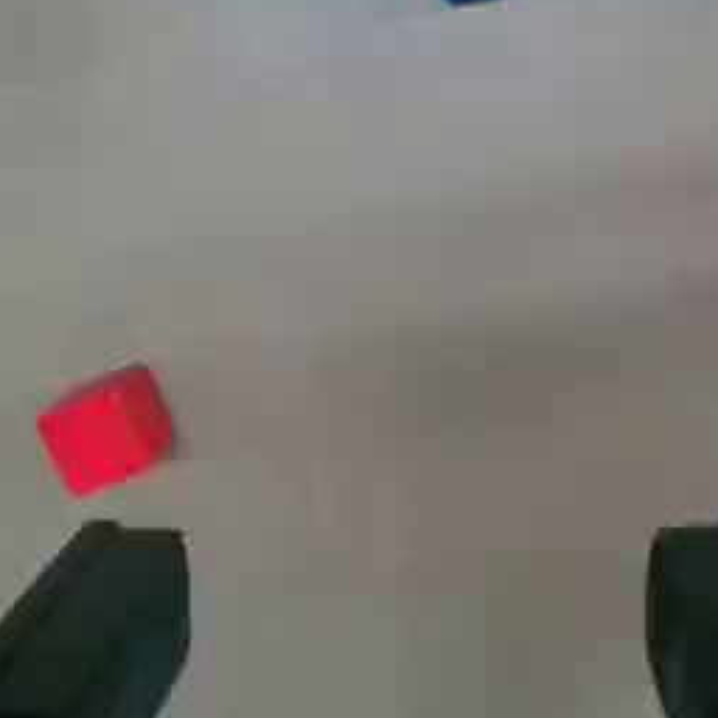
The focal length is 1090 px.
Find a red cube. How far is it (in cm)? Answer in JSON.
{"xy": [107, 430], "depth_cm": 57.3}
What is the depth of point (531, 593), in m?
0.645
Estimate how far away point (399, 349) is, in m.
0.619
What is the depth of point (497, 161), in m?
0.600
